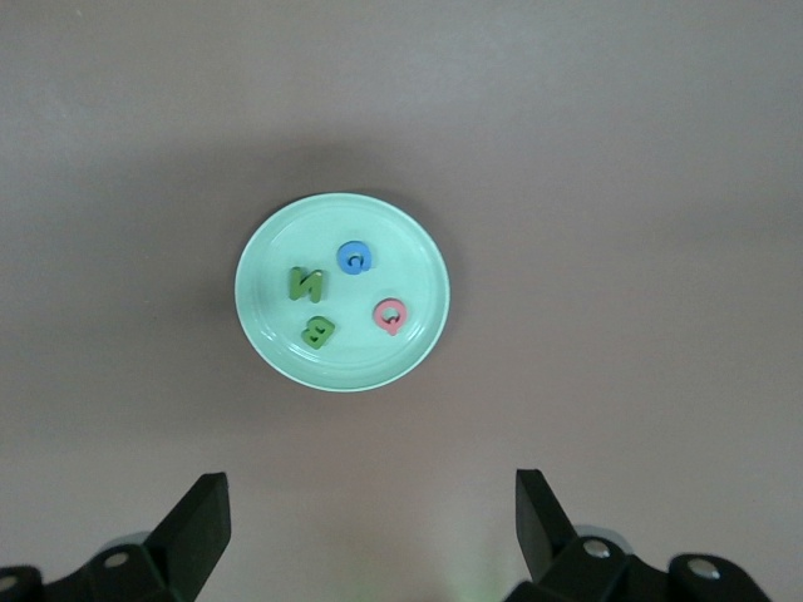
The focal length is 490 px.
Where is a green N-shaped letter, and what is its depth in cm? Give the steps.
Position in the image: (303, 285)
Edges: (290, 283), (321, 287)
Apparent size = sqrt((321 - 290)**2 + (287 - 283)**2) = 31 px
True size ~ 3.0 cm
Distance = focal length * true size / apparent size = 490 * 3.0 / 31 = 47.4 cm
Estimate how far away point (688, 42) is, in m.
0.410
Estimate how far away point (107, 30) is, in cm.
38.7
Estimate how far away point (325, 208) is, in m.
0.441
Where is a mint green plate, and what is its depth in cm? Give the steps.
Position in the image: (360, 358)
Edges: (236, 292), (448, 292)
Apparent size = 448 - 236 = 212 px
True size ~ 19.7 cm
Distance = focal length * true size / apparent size = 490 * 19.7 / 212 = 45.5 cm
